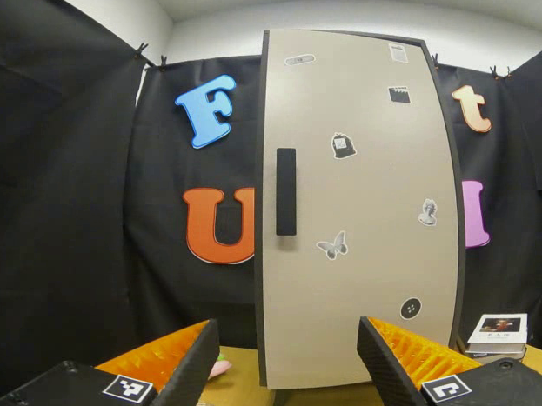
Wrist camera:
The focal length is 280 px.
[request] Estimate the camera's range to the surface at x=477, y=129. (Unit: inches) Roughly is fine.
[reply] Estimated at 36 in.
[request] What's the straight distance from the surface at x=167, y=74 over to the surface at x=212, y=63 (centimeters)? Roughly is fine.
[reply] Roughly 22 cm.
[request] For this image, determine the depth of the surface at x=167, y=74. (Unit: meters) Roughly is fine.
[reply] Estimated at 1.12 m.
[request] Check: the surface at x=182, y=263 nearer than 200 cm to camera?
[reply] yes
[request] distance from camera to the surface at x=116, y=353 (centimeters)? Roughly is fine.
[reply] It's roughly 77 cm from the lens.
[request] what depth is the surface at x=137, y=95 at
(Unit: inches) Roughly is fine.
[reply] Around 42 in.
